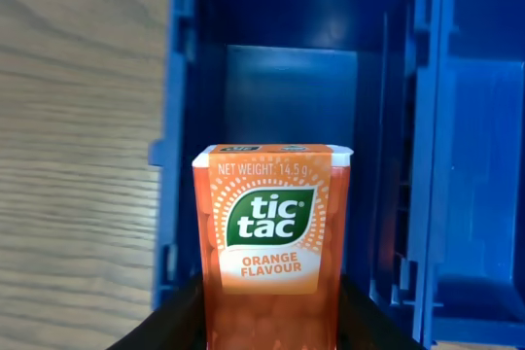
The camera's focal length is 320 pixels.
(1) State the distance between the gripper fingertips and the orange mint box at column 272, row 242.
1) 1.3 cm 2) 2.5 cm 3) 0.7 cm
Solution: 2
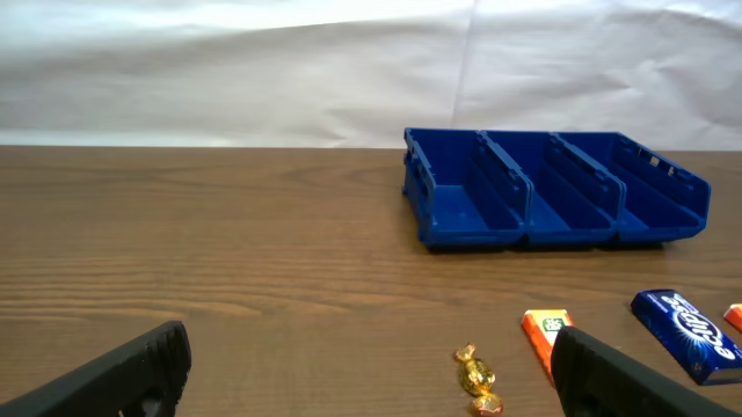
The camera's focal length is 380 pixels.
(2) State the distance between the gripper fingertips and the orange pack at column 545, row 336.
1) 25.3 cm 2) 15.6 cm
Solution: 1
